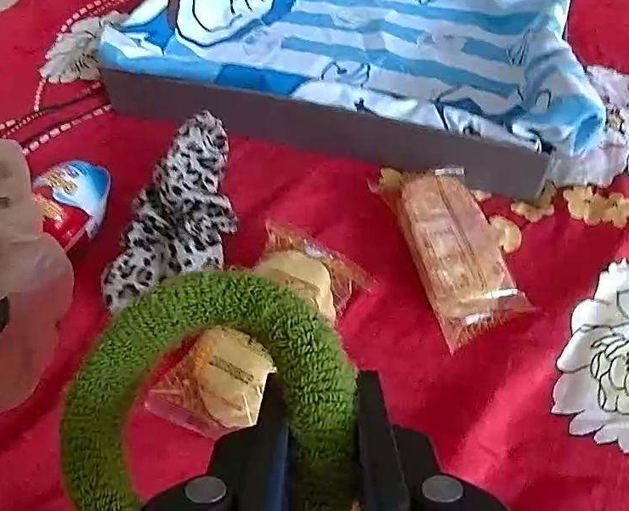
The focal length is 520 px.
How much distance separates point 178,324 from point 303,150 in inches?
8.43

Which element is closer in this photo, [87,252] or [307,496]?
[307,496]

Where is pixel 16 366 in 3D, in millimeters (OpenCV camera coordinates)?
(-91, 34, 138)

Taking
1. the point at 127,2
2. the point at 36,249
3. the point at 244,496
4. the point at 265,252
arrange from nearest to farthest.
the point at 244,496, the point at 36,249, the point at 265,252, the point at 127,2

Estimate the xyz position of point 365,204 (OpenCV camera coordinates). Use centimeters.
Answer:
(2.7, -2.7, 28.1)

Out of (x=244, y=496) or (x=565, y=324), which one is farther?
(x=565, y=324)

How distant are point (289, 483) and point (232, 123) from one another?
10.35 inches

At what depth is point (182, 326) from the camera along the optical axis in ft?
0.381

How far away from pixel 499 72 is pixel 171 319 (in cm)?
31.9

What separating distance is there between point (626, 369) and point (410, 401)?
104 millimetres

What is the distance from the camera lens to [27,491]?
7.42 inches

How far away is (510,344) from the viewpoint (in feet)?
0.722

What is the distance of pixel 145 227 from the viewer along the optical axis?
256 millimetres

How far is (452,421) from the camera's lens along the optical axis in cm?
20.1

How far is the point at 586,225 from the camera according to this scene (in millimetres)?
252

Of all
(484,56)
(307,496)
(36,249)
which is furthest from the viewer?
(484,56)

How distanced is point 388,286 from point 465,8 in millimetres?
281

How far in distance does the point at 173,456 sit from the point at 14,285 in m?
0.106

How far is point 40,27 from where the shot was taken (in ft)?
1.390

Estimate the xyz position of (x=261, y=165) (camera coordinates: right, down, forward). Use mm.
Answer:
(-32, -54, 309)

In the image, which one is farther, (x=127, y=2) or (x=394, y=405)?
(x=127, y=2)

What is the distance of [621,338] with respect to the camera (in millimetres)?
213

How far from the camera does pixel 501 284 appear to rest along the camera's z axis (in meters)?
0.221
